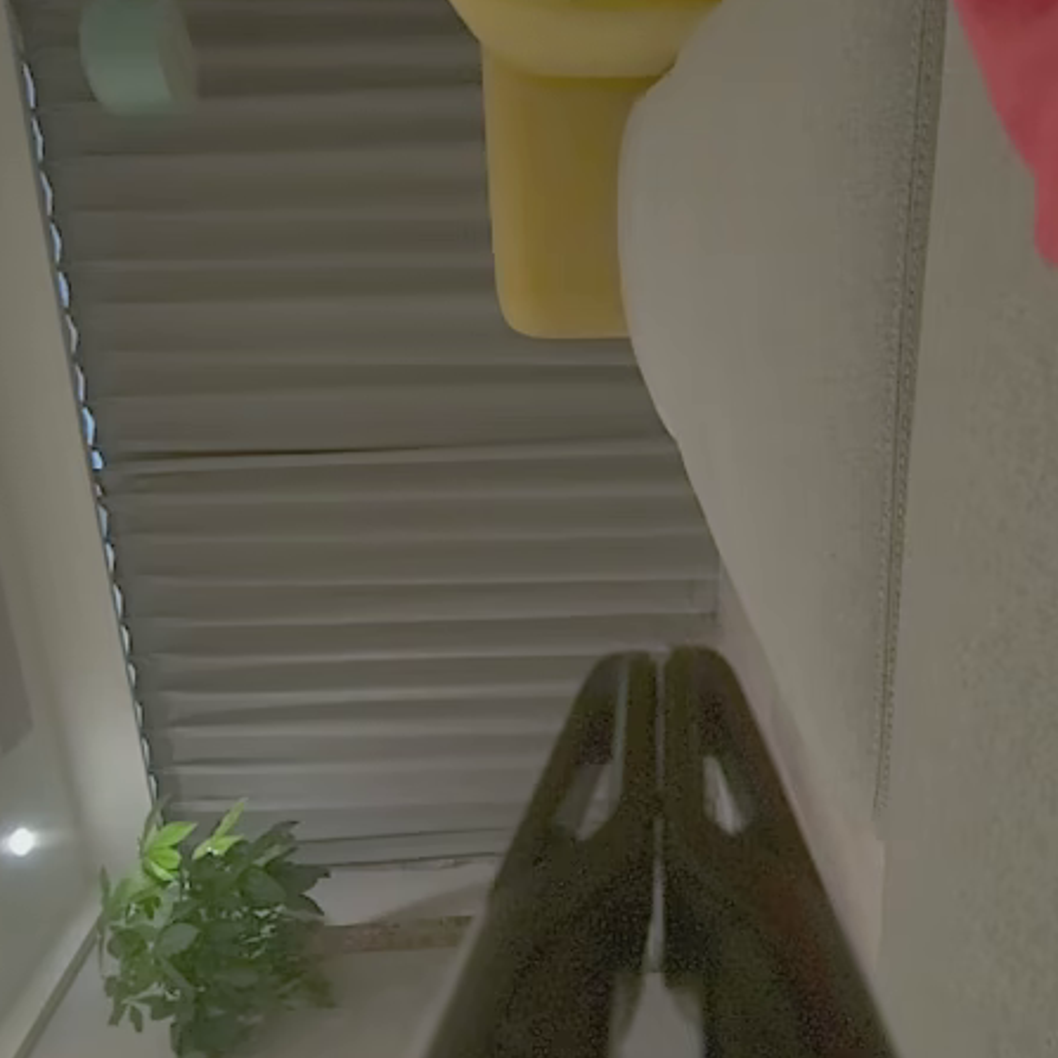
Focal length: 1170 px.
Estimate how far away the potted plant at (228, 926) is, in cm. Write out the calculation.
Actual size ~ 72.1 cm
Edges: (113, 1019), (306, 864)
Apparent size = sqrt((306 - 113)**2 + (1019 - 864)**2) = 248 px
Depth = focal length * actual size / apparent size = 1170 * 72.1 / 248 = 340.1 cm
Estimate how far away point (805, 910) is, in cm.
7.5
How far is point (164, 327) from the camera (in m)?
3.67
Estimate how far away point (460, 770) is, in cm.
421.8
